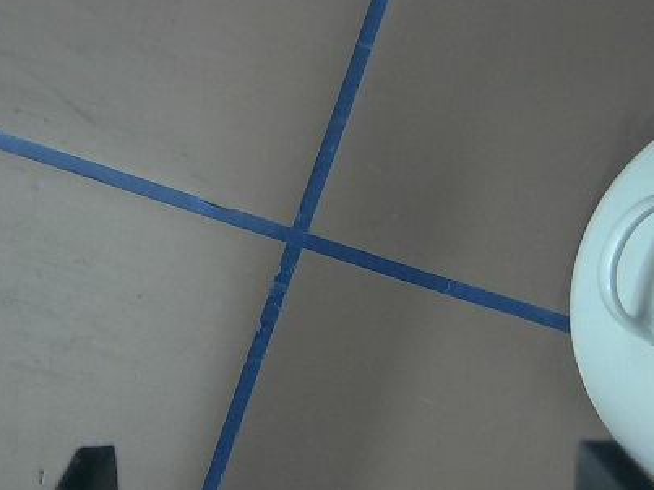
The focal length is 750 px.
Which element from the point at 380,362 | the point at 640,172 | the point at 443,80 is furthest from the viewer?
the point at 380,362

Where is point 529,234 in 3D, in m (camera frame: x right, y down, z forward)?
(0.123, -0.007, 0.467)

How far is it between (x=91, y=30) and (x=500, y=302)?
0.29 meters

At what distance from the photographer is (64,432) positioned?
0.47m

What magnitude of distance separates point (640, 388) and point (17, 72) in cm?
37.4

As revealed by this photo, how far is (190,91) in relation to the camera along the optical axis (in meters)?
0.43

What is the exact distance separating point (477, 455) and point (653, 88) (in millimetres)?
251

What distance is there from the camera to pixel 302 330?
1.532 ft

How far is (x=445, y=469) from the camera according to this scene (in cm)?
49.4

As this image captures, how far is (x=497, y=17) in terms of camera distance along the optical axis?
1.439 feet

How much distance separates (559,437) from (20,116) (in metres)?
0.39

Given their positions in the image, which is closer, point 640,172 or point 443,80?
point 640,172

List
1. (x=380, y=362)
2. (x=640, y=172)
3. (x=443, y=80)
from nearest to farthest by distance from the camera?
(x=640, y=172), (x=443, y=80), (x=380, y=362)

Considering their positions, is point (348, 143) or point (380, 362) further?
point (380, 362)

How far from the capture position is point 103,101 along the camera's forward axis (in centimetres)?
42.8

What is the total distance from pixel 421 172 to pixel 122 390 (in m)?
0.23

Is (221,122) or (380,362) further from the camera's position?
(380,362)

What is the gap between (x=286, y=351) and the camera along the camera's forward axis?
1.538 ft

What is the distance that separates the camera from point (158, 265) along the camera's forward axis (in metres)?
0.45

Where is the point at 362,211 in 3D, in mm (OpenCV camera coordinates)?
(21, -20, 455)

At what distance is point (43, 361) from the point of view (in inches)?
17.99

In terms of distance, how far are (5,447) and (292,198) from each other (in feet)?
0.77

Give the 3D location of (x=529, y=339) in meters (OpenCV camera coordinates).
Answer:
(0.126, 0.058, 0.481)
